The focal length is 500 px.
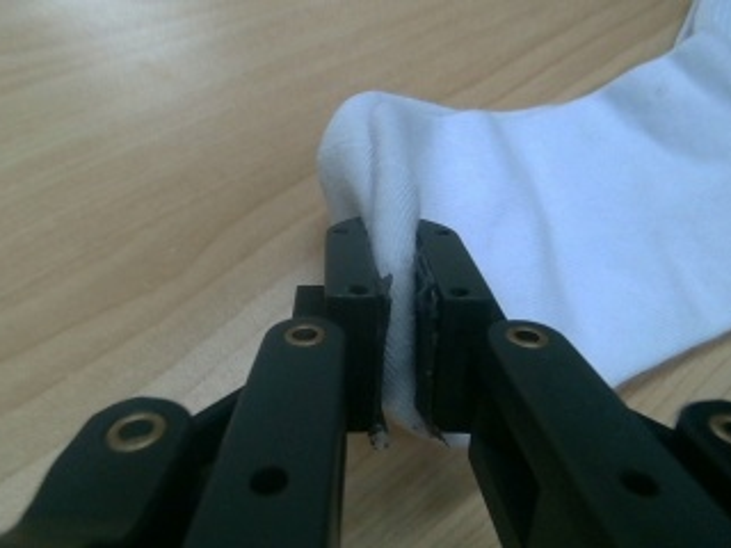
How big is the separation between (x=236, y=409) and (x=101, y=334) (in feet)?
0.26

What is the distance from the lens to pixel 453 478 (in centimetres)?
11.4

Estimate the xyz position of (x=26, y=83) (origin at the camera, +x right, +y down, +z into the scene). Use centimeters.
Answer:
(-11.2, -6.3, 15.9)

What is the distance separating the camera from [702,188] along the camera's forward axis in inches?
6.20

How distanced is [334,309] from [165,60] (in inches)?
5.27

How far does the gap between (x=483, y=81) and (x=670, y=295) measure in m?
0.10

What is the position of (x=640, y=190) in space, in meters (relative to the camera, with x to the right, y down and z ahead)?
(0.085, -0.026, 0.155)

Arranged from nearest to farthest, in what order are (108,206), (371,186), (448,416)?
1. (448,416)
2. (371,186)
3. (108,206)

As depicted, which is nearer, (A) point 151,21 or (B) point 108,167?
(B) point 108,167

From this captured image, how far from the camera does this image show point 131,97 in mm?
160

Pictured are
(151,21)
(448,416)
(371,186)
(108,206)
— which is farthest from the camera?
(151,21)

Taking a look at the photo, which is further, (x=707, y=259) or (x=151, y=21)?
(x=151, y=21)

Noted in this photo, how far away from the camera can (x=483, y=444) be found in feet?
0.27

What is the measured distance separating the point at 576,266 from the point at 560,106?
0.220ft

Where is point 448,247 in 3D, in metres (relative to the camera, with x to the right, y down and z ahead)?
(0.017, -0.005, 0.100)

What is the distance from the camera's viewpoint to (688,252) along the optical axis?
14.1cm

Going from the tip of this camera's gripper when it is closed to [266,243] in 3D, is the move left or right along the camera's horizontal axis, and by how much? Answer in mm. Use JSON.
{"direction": "left", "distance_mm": 30}

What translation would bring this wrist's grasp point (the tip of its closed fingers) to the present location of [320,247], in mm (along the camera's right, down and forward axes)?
(-15, -3, 31)

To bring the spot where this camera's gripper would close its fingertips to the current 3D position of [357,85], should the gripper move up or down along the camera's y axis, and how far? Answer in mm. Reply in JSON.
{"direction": "up", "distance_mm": 60}

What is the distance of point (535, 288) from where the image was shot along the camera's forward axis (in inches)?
4.92

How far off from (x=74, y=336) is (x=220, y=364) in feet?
0.12

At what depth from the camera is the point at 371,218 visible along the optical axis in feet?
0.36

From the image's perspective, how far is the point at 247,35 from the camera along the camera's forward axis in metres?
0.18

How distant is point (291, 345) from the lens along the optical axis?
0.242ft

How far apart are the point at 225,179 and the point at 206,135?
19mm

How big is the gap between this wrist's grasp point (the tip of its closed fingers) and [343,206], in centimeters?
2.3

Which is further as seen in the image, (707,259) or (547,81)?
(547,81)
